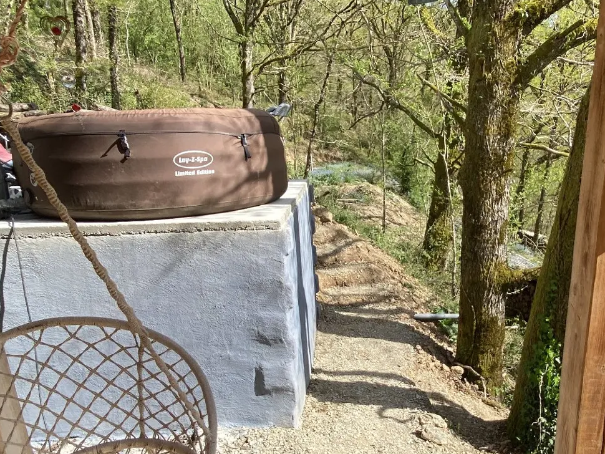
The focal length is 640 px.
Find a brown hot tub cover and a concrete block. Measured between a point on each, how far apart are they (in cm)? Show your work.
Brown hot tub cover: pixel (154, 161), depth ≈ 387.6 cm
Concrete block: pixel (183, 292), depth ≈ 412.6 cm
Gap across the image ≈ 79.7 cm
Depth gap = 412.6 - 387.6 = 25.0 cm
Distance = √(gap across the image² + depth gap²) = √(79.7² + 25.0²) = 83.5 cm
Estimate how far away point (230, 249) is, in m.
4.06
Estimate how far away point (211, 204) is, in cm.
415.6
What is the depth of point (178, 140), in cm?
391.4
